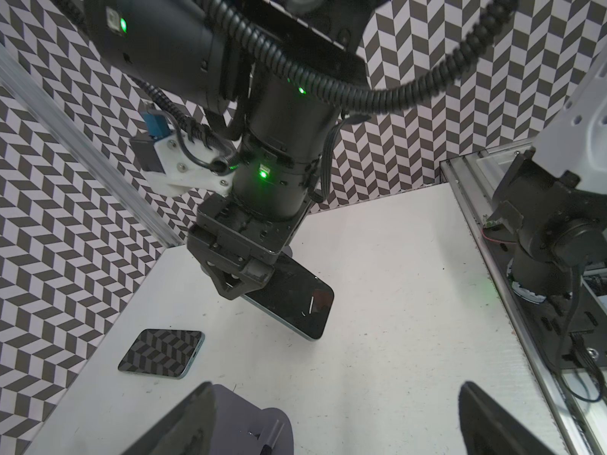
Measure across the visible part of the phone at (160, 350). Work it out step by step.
Real size ≈ 7.3 cm
Edges: (158, 375), (163, 329)
Size in the image = √((163 − 158)² + (375 − 329)²) = 46 px
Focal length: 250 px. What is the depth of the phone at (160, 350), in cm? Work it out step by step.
Depth = focal length × real size ÷ size in the image = 250 × 7.3 ÷ 46 = 39.7 cm
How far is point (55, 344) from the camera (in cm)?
45.6
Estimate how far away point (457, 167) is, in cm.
51.6
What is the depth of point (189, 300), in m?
0.496
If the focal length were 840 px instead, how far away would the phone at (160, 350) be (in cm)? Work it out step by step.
Depth = focal length × real size ÷ size in the image = 840 × 7.3 ÷ 46 = 133.3 cm
